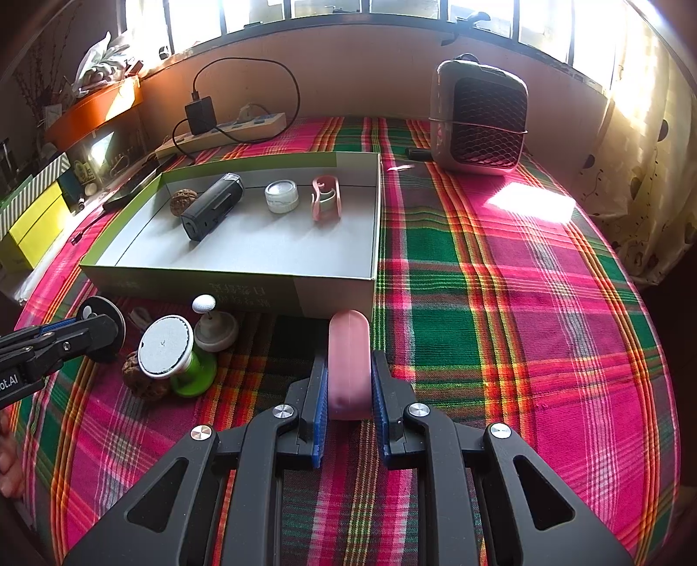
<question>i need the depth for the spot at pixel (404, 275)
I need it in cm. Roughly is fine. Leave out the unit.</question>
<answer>17</answer>
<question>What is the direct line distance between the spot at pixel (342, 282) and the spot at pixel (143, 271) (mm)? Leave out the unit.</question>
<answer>124</answer>
